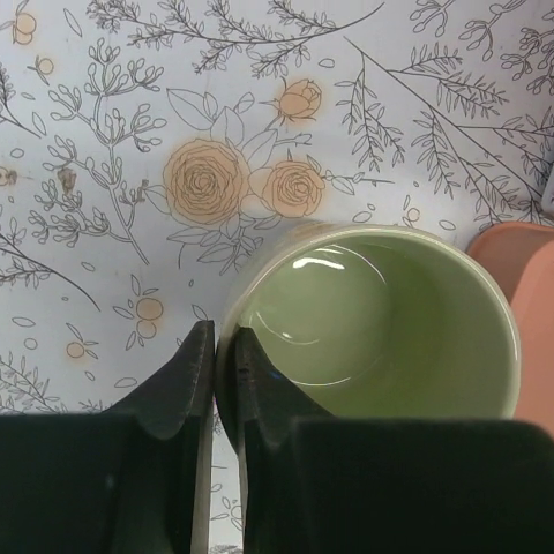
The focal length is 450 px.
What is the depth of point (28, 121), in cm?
20.8
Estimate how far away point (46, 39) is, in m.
0.203
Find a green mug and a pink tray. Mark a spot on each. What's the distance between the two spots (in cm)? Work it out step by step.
Green mug: at (381, 320), depth ≈ 19.8 cm
Pink tray: at (543, 266), depth ≈ 17.1 cm
Offset across the image ≈ 5.8 cm
Depth offset = 19.8 − 17.1 = 2.7 cm
Distance = √(offset across the image² + depth offset²) = √(5.8² + 2.7²) = 6.4 cm
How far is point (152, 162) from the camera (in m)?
0.209
